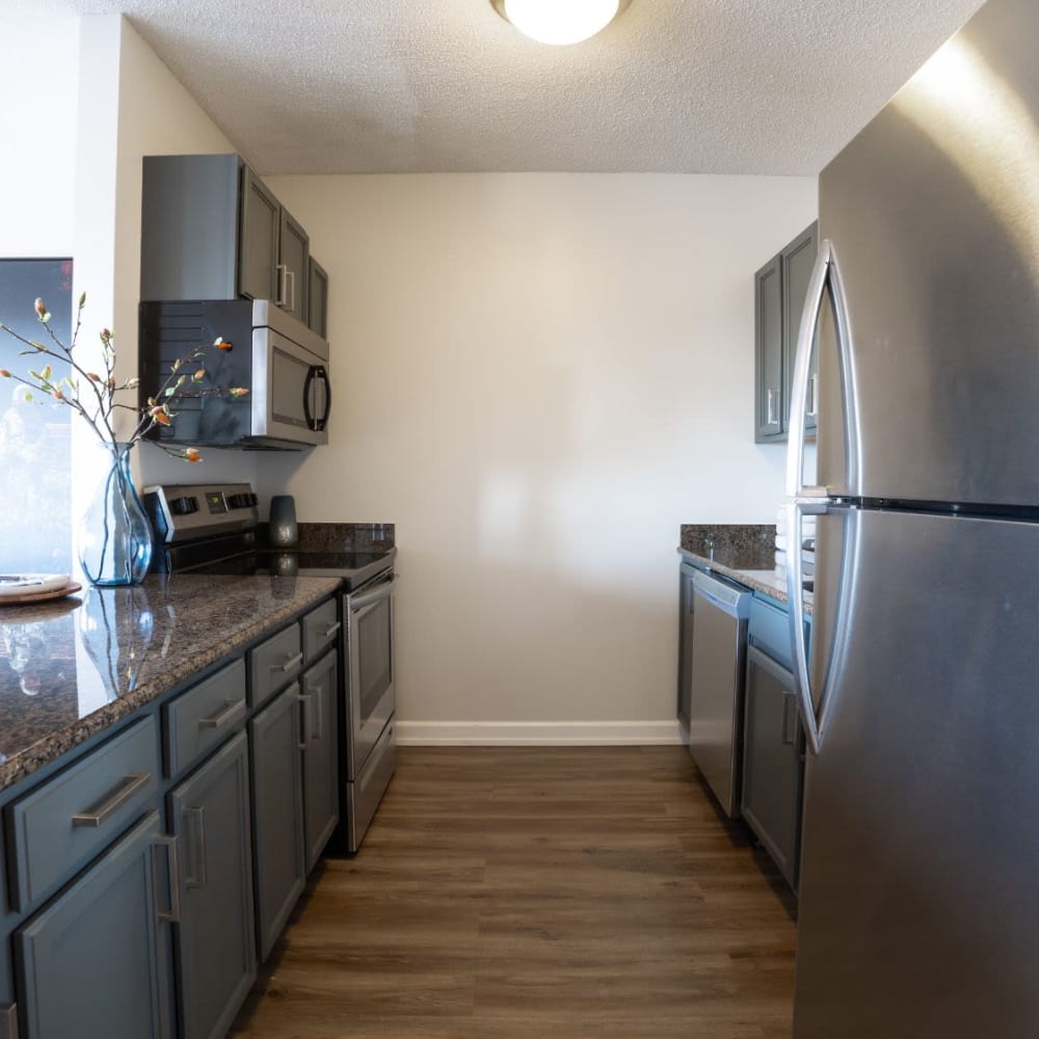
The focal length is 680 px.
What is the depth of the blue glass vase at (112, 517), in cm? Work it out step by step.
Endpoints: (114, 447), (114, 587)
Actual span ≈ 38.1 cm
Span in the image = 587 - 447 = 140 px
Distance from the camera = focal length × actual span / span in the image = 680 × 38.1 / 140 = 185.1 cm
